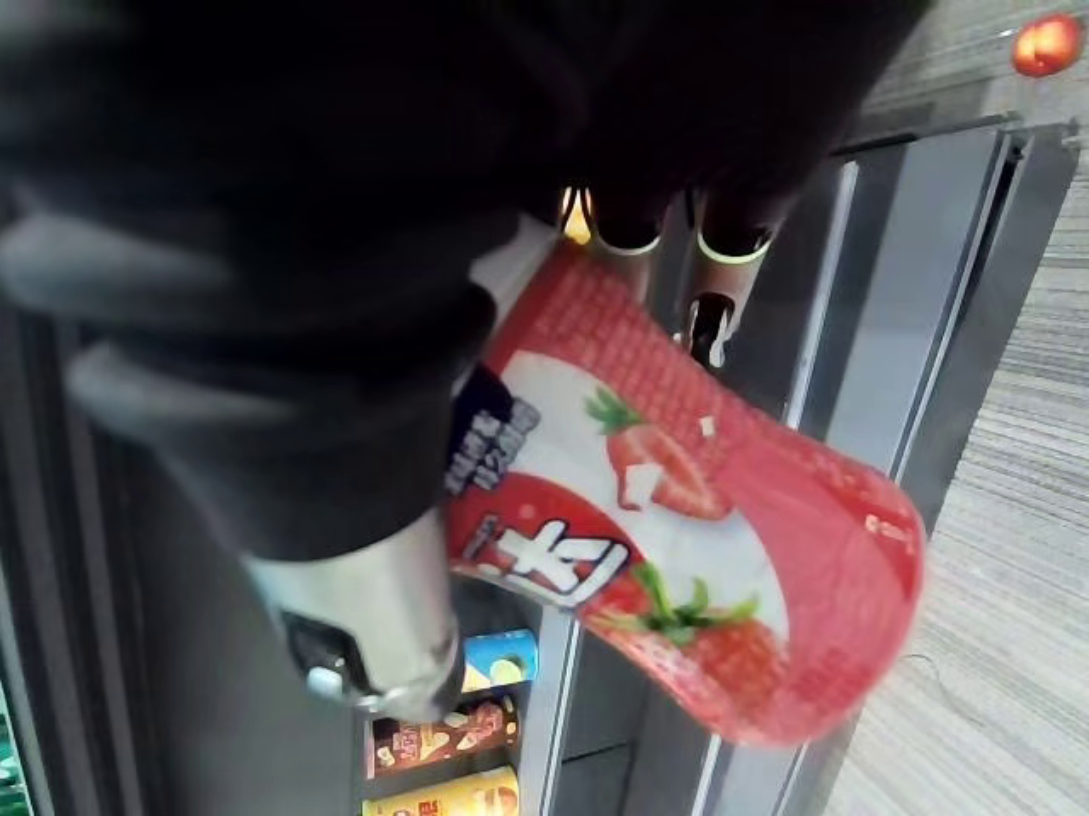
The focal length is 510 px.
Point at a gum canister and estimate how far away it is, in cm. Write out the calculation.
Location: (681, 527)
Edge pixels: (515, 405), (892, 661)
Size in the image = √((892 − 515)² + (661 − 405)²) = 456 px
Actual size ≈ 8.0 cm
Distance = focal length × actual size / size in the image = 510 × 8.0 / 456 = 8.9 cm
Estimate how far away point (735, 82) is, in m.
0.07
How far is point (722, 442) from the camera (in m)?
0.09
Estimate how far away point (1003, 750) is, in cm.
62.5
